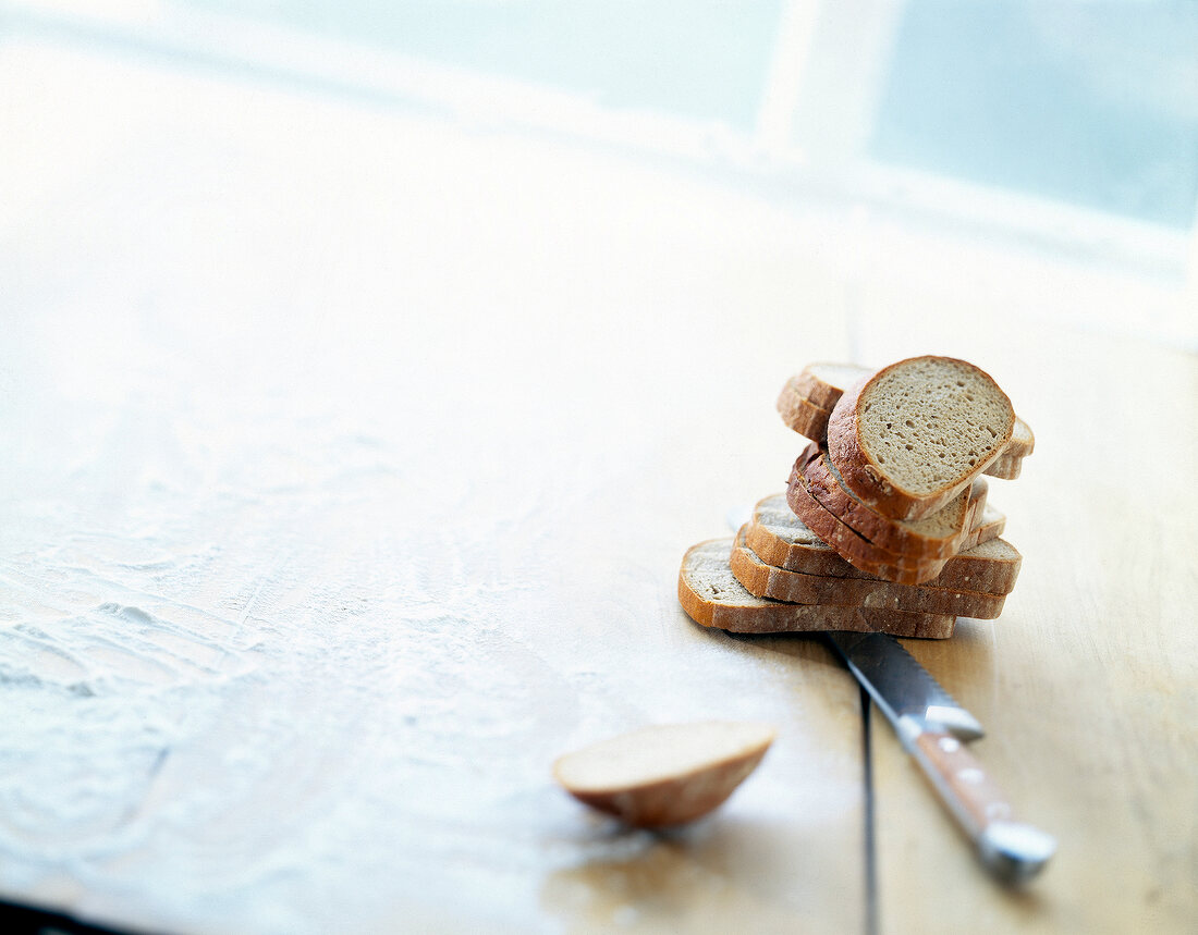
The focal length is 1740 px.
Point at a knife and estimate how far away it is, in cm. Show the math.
Location: (945, 753)
Opposite edges: (859, 634), (1034, 875)
Size in the image = √((1034 - 859)² + (875 - 634)²) = 298 px
True size ≈ 13.5 cm
Distance from the camera = focal length · true size / size in the image = 1740 · 13.5 / 298 = 78.8 cm
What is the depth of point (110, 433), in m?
1.009
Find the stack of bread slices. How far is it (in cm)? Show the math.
Location: (875, 507)
Opposite edges: (719, 627), (1009, 403)
Size in the image = √((1009 - 719)² + (627 - 403)²) = 366 px
True size ≈ 18.1 cm
Distance from the camera = focal length · true size / size in the image = 1740 · 18.1 / 366 = 86.0 cm
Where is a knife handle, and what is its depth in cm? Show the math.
Location: (980, 806)
Opposite edges: (912, 723), (1035, 874)
Size in the image = √((1035 - 912)² + (874 - 723)²) = 195 px
True size ≈ 8.4 cm
Distance from the camera = focal length · true size / size in the image = 1740 · 8.4 / 195 = 75.0 cm
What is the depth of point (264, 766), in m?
0.752
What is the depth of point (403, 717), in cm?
78.7
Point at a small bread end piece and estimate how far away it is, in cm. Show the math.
Location: (663, 771)
Opposite edges: (565, 788), (771, 742)
Size in the image = √((771 - 565)² + (788 - 742)²) = 211 px
True size ≈ 8.9 cm
Distance from the camera = focal length · true size / size in the image = 1740 · 8.9 / 211 = 73.4 cm
